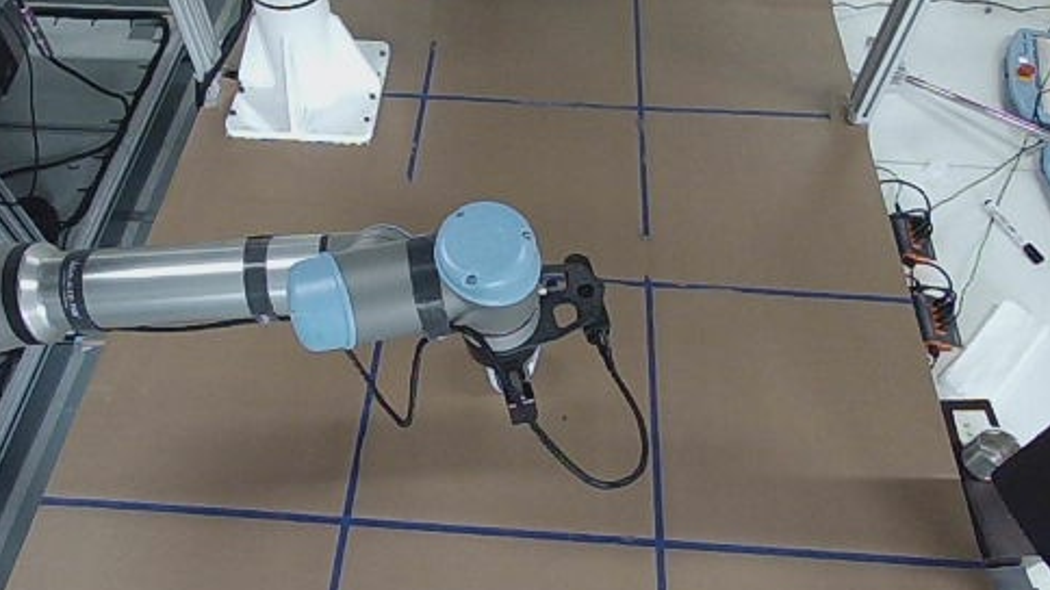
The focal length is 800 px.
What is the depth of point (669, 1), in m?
1.66
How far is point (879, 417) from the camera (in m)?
1.11
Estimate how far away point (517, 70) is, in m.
1.53
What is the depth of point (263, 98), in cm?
145.5
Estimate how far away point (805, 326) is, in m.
1.20
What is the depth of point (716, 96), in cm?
149.4
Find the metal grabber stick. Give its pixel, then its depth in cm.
(962, 100), 163.1 cm
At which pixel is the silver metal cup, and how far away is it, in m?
(988, 450), 1.099 m
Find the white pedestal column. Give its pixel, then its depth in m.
(300, 74), 1.370 m
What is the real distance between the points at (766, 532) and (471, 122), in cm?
85.0
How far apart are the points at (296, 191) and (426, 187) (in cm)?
22.0
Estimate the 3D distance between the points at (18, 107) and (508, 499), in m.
2.28
